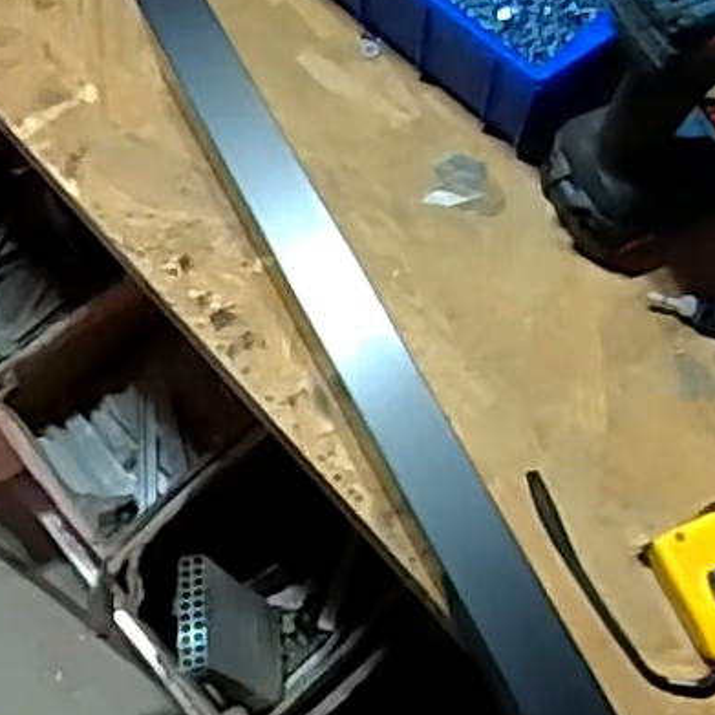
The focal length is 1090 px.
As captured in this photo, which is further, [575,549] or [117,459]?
[117,459]

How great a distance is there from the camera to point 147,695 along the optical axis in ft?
4.65

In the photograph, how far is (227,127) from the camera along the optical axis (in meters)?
0.57

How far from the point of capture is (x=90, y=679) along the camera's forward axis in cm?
145.8

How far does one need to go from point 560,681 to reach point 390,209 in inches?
11.60

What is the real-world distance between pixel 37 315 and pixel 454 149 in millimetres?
711

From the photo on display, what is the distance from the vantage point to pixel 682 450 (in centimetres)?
62.2

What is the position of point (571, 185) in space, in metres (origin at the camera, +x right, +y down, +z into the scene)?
(0.123, -0.100, 0.627)

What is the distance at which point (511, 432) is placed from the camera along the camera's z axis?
0.62 meters

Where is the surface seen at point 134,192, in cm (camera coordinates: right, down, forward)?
(-13.9, -10.3, 66.9)

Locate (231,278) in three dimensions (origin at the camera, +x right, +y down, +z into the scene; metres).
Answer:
(-0.076, -0.047, 0.650)

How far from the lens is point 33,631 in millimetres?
1480

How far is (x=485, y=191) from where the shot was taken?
0.67m

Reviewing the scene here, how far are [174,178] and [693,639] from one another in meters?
0.39

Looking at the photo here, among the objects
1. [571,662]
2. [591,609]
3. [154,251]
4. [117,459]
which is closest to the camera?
[571,662]

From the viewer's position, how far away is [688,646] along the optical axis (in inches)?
23.01

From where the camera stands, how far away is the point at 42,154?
672 millimetres

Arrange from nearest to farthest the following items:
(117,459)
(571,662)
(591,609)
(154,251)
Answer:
(571,662)
(591,609)
(154,251)
(117,459)

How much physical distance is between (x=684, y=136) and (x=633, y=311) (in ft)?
0.35

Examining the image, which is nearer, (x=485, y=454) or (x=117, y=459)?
(x=485, y=454)

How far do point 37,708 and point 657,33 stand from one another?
1.27m

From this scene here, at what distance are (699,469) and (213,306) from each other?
0.943 feet

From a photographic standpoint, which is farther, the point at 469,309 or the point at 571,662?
the point at 469,309
